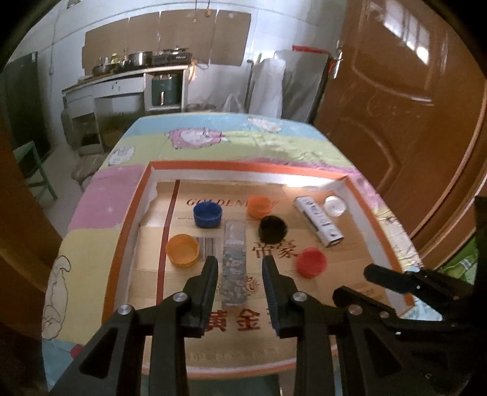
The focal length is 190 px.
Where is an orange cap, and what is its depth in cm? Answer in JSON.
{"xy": [259, 206], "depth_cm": 21.5}
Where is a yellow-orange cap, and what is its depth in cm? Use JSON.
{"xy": [183, 250], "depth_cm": 16.3}
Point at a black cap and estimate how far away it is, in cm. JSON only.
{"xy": [273, 228], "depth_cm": 18.9}
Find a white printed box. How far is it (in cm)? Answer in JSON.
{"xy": [318, 221], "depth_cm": 20.7}
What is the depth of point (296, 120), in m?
1.289
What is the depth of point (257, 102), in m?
1.219
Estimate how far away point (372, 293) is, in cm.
16.3
